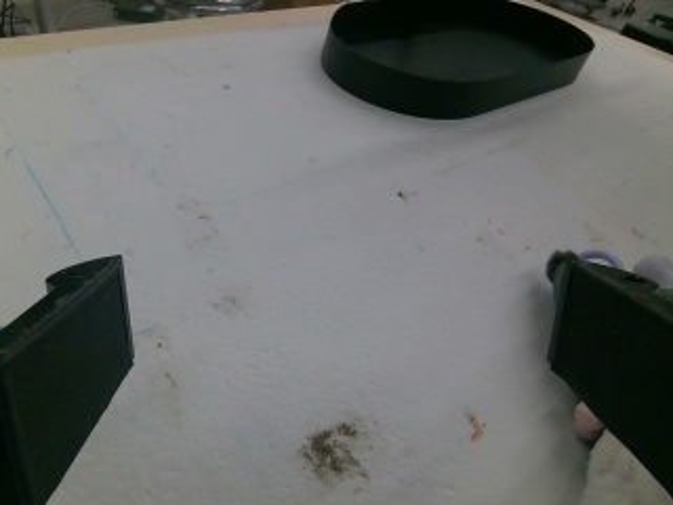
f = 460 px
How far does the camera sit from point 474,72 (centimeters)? 43 centimeters
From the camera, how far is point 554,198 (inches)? 12 inches
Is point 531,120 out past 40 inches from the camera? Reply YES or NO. NO
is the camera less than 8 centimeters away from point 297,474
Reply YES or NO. NO
